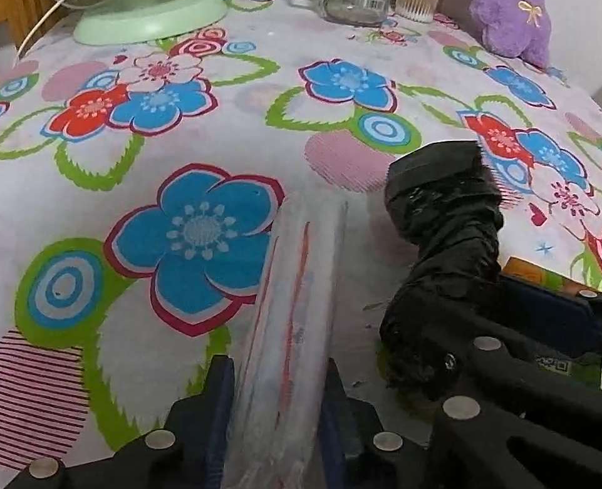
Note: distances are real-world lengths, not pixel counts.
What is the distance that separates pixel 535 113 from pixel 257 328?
34.4cm

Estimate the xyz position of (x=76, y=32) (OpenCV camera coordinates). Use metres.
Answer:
(-0.235, -0.235, 0.318)

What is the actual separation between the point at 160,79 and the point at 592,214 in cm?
33.2

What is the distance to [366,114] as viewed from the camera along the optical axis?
248 mm

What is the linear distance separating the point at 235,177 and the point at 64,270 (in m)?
0.096

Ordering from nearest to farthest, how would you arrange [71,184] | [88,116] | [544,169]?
1. [71,184]
2. [88,116]
3. [544,169]

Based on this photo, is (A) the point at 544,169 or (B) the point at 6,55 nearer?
(A) the point at 544,169

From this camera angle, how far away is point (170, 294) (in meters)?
0.147

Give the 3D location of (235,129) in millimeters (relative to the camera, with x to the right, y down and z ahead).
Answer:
(-38, -69, 221)

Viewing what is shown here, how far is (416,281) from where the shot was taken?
4.95 inches

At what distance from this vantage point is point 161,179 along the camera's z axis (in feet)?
0.617

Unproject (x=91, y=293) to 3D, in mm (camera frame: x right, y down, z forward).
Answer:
(-86, 20, 142)

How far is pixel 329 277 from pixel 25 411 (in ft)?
0.401

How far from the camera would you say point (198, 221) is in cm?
17.2

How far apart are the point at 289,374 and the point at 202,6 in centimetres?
38.6

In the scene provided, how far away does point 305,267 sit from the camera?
4.74 inches

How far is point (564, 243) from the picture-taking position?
0.195 metres

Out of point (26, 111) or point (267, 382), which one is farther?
point (26, 111)

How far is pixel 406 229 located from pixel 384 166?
2.87 inches

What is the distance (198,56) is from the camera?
0.945 ft

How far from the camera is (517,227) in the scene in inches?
7.75

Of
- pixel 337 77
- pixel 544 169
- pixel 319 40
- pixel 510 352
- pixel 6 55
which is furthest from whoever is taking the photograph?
pixel 6 55

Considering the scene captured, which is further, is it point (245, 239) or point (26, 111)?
point (26, 111)
